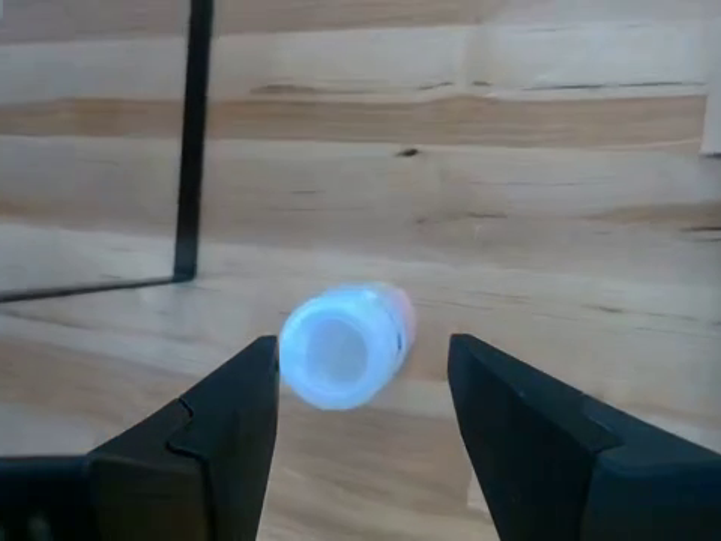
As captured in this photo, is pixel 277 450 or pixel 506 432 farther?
pixel 277 450

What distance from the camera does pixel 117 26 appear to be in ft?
0.702

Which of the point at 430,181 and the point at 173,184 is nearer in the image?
the point at 430,181

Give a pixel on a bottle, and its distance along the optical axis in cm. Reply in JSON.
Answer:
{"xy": [343, 346], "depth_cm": 13.2}

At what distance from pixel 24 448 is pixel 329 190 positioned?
7.93 inches

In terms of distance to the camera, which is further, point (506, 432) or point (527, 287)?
point (527, 287)

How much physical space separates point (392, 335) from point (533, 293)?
0.229 feet

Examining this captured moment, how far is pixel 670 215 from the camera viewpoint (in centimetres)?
16.9

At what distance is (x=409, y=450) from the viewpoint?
0.189m

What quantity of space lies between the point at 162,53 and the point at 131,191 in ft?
0.207

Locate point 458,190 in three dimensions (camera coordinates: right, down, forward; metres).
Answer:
(0.036, -0.030, 0.183)

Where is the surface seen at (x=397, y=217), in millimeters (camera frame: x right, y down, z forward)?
(14, -20, 189)

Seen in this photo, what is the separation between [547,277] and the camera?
0.177m

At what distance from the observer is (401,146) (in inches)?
7.39

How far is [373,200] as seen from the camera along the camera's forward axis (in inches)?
7.49

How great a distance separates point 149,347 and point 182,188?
0.073 metres

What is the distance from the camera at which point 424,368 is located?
0.187m

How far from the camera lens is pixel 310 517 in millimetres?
199
